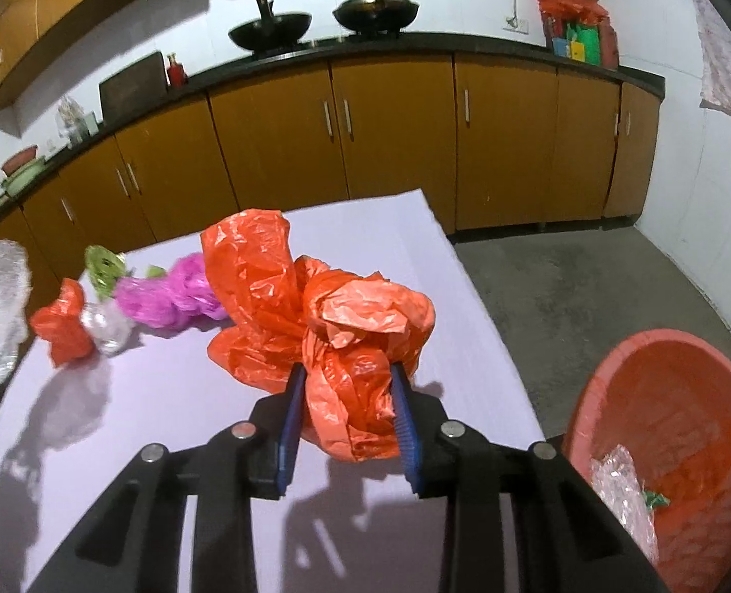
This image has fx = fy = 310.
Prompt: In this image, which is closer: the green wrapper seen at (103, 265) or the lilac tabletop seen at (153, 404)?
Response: lilac tabletop

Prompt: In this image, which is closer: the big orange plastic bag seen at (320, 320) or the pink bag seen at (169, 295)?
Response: big orange plastic bag

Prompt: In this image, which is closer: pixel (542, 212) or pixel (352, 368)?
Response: pixel (352, 368)

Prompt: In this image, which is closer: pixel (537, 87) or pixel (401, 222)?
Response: pixel (401, 222)

